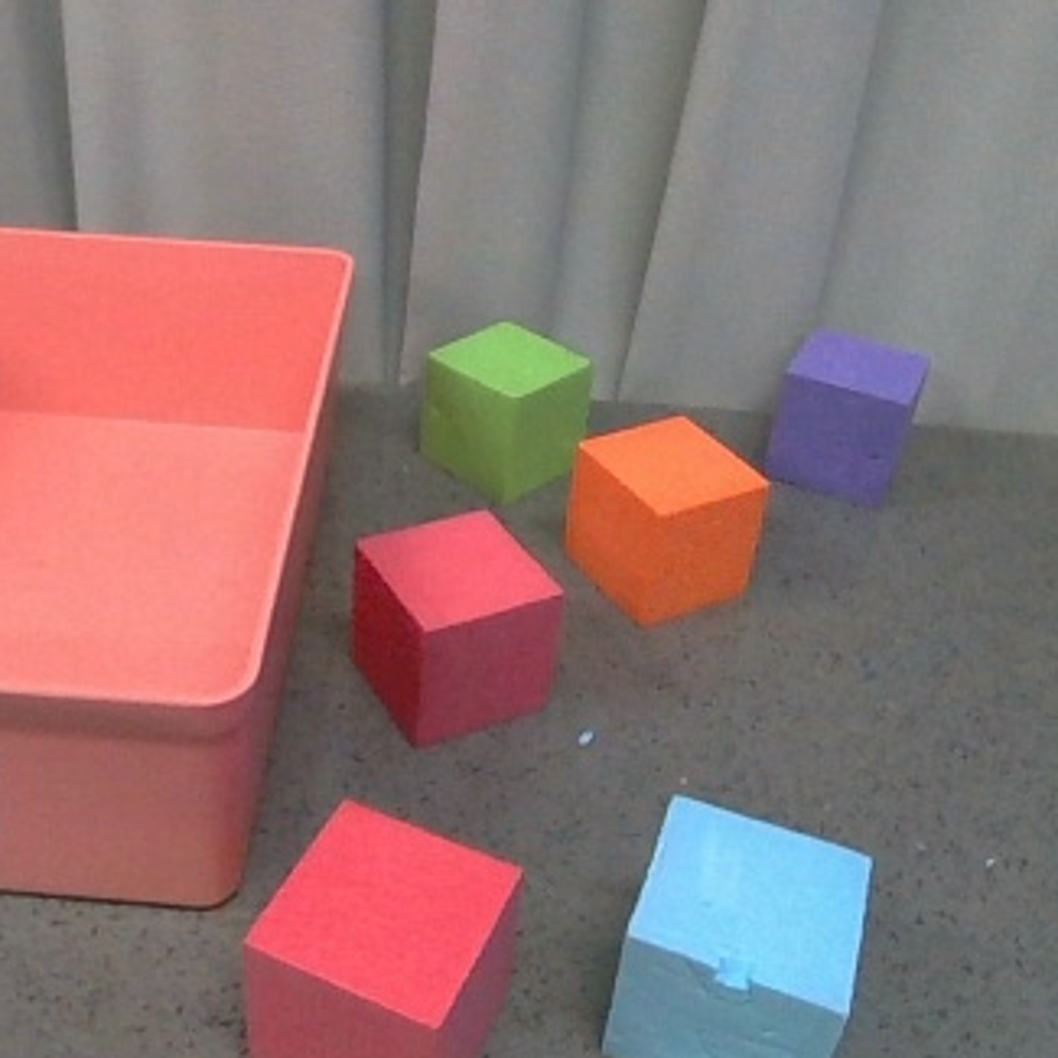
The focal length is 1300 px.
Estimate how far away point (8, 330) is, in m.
0.666
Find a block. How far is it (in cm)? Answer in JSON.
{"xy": [382, 948], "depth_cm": 34.9}
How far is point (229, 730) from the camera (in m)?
0.372
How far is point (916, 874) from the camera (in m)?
0.456
